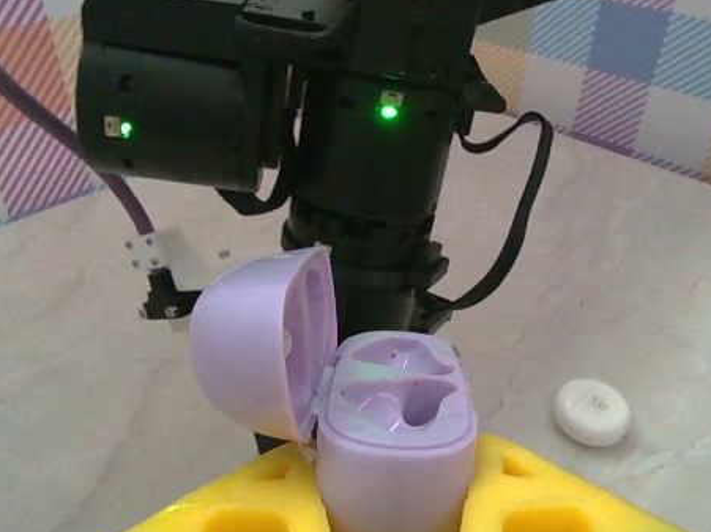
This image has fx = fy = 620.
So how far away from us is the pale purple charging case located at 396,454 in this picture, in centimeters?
Approximately 6.9 cm.
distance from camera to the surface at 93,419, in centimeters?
The surface at 93,419 sits about 41.2 cm away.
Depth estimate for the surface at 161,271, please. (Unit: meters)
Close to 0.278 m.
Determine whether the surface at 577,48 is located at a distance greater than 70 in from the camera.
No.
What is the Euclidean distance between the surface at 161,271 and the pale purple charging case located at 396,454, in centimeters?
roughly 22.8 cm
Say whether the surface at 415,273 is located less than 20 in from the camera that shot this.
Yes.
